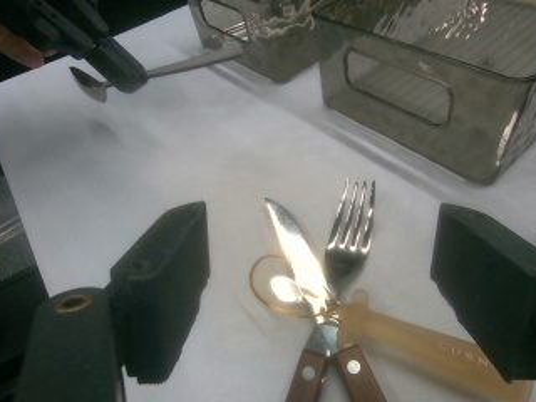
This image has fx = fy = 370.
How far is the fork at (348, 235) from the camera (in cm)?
22.6
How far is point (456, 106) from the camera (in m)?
0.206
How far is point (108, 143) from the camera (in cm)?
32.2
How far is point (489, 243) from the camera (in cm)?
7.7
